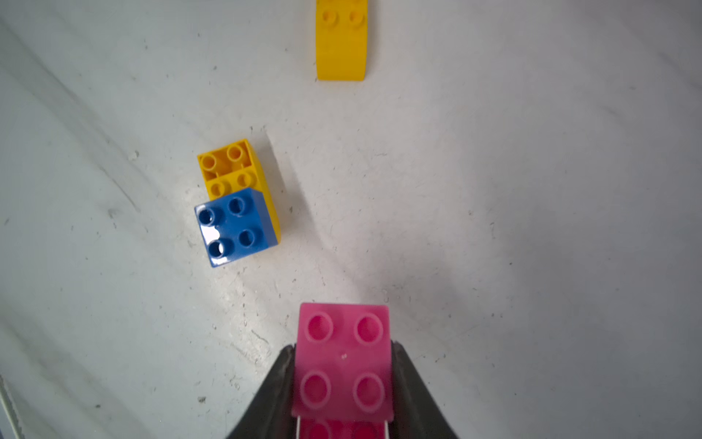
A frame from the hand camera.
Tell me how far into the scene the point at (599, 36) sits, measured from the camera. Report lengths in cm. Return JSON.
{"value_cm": 17.4}

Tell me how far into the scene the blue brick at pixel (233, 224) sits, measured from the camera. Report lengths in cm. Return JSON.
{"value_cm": 12.8}

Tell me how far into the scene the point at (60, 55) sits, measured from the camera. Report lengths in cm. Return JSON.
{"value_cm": 16.7}

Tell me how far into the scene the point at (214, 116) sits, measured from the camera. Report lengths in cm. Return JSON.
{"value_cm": 16.7}

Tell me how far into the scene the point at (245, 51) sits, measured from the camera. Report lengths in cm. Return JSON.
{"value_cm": 16.9}

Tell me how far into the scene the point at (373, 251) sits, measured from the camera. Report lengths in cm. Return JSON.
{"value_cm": 16.7}

